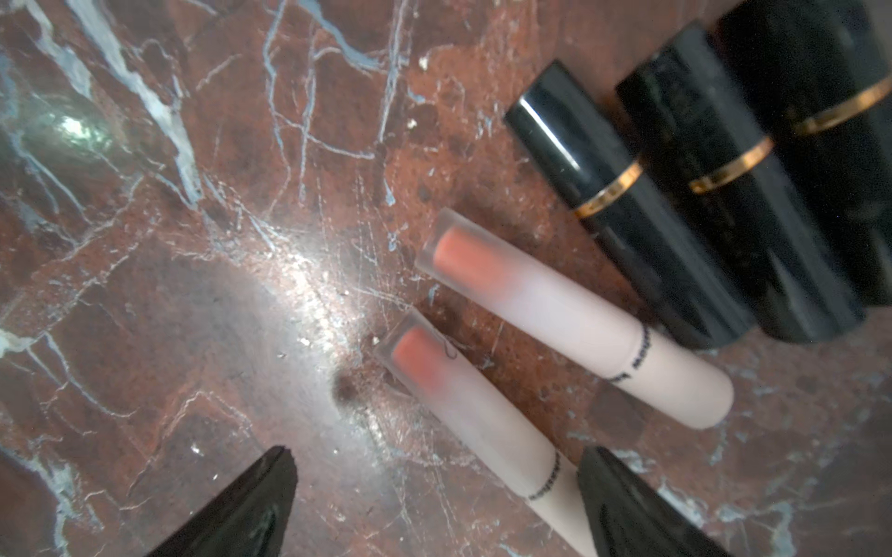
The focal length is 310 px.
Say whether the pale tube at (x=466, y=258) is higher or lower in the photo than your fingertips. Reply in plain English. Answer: The pale tube at (x=466, y=258) is higher in the photo.
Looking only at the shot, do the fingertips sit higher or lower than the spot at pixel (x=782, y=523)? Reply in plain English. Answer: The fingertips are higher in the shot.
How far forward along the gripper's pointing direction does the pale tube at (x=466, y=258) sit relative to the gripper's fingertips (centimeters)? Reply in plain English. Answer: To be level with the pale tube at (x=466, y=258), the gripper must still advance 1.6 centimetres.
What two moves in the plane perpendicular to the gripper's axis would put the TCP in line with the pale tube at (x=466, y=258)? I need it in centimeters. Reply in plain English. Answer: The sideways and vertical offset from the gripper's axis to the pale tube at (x=466, y=258) is 0.8 centimetres right and 5.5 centimetres up.
